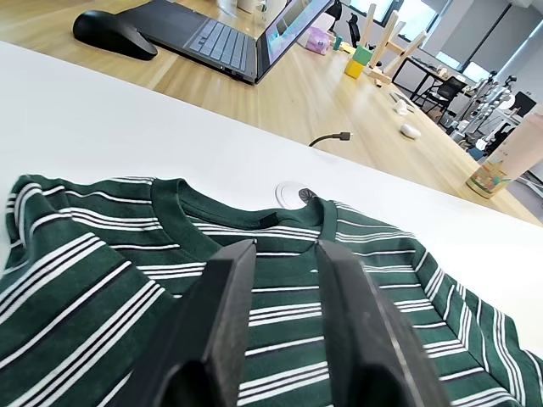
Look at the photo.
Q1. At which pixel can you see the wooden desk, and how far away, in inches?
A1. column 280, row 102, 18 inches

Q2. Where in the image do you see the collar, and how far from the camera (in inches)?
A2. column 216, row 207, 8 inches

